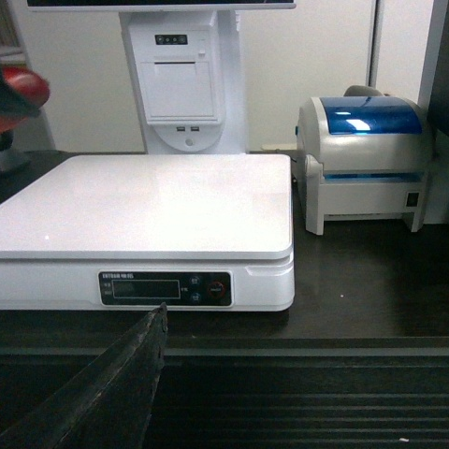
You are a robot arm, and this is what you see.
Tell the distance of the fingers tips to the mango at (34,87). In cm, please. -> About 43.9 centimetres
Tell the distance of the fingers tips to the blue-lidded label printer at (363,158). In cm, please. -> About 42.8 centimetres
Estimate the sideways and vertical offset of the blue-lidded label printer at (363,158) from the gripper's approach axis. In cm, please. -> Right: 9.2 centimetres, down: 9.6 centimetres
